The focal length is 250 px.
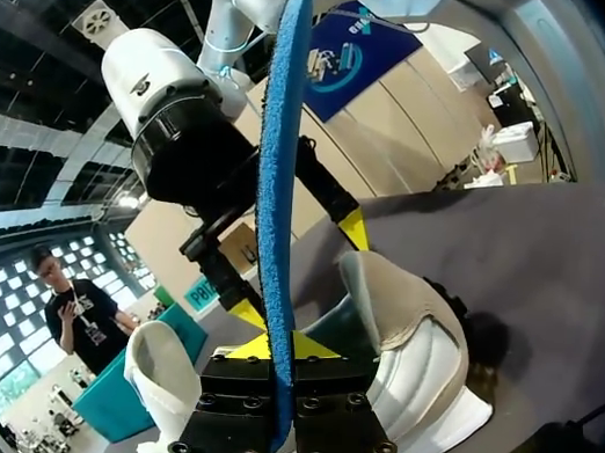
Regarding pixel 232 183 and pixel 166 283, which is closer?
pixel 232 183

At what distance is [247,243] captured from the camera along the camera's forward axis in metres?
1.508

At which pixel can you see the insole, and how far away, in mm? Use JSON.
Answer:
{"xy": [277, 187], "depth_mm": 65}

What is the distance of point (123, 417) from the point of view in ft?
0.906

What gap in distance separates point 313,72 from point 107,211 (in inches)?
296.45

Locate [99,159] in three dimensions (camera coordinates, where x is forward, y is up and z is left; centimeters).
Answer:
(430.8, 175.5, 492.7)

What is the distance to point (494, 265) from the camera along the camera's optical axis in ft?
0.566

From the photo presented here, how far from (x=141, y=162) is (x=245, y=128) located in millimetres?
2155

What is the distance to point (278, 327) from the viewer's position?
75 millimetres

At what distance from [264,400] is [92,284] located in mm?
1701

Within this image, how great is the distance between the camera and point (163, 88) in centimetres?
15.4

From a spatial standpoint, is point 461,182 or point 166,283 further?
point 166,283

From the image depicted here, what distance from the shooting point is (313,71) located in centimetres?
161.9

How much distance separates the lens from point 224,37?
0.376 meters

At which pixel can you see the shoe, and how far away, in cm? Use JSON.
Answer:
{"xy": [408, 349], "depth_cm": 7.6}

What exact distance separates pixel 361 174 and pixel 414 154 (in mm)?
617

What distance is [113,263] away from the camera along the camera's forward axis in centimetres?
565.3

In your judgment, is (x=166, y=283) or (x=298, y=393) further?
(x=166, y=283)

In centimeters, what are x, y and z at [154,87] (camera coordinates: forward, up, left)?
(15.3, 12.0, 12.0)
